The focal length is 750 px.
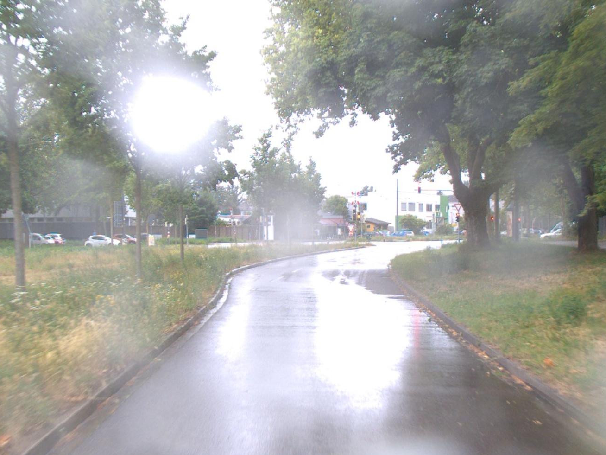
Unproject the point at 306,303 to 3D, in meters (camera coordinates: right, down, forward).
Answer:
(0.08, 1.56, 16.18)

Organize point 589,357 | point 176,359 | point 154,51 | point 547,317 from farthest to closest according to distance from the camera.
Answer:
1. point 154,51
2. point 547,317
3. point 176,359
4. point 589,357

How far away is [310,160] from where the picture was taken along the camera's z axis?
5714 centimetres

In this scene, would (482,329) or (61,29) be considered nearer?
(61,29)

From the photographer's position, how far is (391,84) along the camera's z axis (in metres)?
19.7

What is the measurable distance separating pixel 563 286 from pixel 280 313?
5.49 meters

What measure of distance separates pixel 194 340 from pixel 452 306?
5.83 meters

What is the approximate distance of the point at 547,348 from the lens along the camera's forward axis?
911 cm

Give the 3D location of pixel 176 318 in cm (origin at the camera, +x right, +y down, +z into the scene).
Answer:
(-192, 131, 1130)

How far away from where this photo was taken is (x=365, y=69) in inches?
794

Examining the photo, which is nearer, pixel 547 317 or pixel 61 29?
pixel 61 29

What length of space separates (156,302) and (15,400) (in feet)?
18.7

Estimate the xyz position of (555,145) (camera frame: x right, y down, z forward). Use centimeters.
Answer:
(581, -180, 1734)

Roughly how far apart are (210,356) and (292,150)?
135 ft

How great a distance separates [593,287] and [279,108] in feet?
56.0

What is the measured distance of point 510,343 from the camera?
9.34m

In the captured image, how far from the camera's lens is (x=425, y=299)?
17.2 meters

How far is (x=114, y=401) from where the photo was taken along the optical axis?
6.64 meters

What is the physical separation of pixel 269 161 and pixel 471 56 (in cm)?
2643

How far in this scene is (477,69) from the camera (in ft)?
62.9

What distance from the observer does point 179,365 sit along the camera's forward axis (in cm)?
852

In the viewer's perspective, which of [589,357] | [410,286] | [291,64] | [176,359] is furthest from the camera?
[291,64]

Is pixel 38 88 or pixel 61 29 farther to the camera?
pixel 38 88
